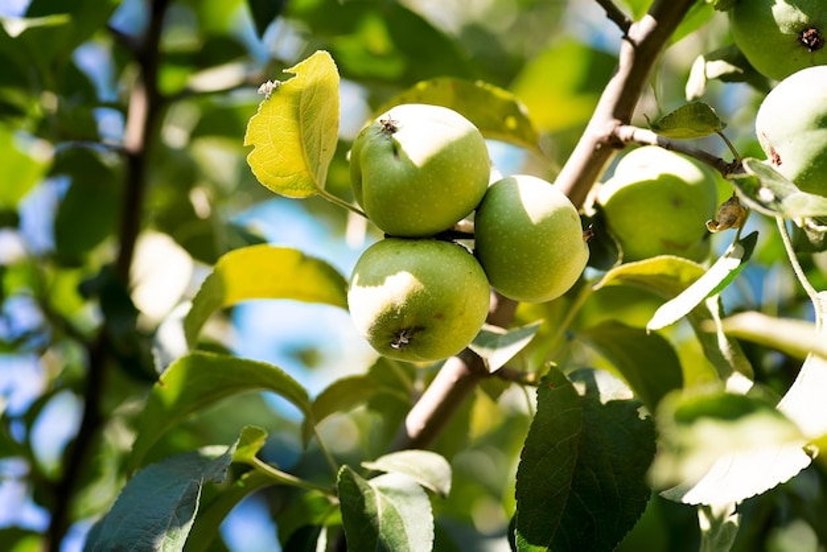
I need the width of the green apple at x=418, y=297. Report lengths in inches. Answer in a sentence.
A grasp on the green apple at x=418, y=297 requires a jaw opening of about 1.9 inches.
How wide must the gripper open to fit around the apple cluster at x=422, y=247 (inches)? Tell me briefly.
Edge to edge, the apple cluster at x=422, y=247 spans 3.2 inches.
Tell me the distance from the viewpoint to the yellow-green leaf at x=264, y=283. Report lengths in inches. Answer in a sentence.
The camera depth at the yellow-green leaf at x=264, y=283 is 23.5 inches.
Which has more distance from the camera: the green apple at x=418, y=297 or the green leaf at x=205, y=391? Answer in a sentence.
Seen from the camera, of the green leaf at x=205, y=391 and the green apple at x=418, y=297 the further one is the green leaf.
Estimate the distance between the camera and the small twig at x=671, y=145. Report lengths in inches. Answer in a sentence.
The range from the camera to the small twig at x=671, y=145 is 19.8 inches.
